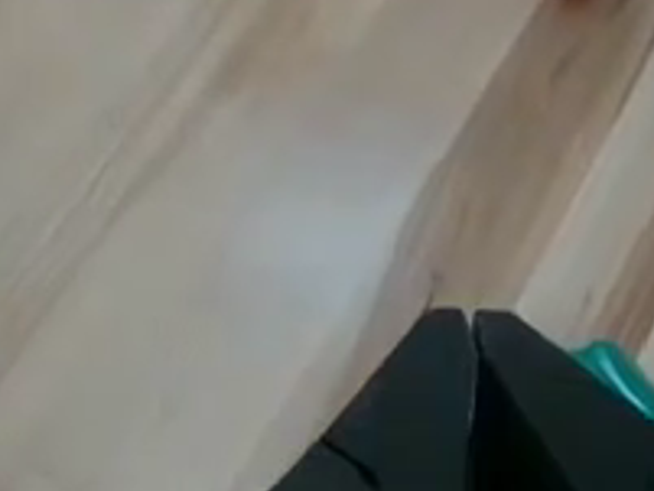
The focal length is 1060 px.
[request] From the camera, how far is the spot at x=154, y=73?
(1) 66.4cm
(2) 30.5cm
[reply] 2
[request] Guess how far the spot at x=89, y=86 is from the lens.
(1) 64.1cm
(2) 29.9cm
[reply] 2
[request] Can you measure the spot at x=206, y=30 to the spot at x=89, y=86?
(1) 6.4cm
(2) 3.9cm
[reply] 2
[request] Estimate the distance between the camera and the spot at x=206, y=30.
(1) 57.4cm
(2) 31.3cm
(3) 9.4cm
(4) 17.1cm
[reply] 2
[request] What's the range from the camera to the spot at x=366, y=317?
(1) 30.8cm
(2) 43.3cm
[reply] 1
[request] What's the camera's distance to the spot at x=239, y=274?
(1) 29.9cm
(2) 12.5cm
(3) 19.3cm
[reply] 1
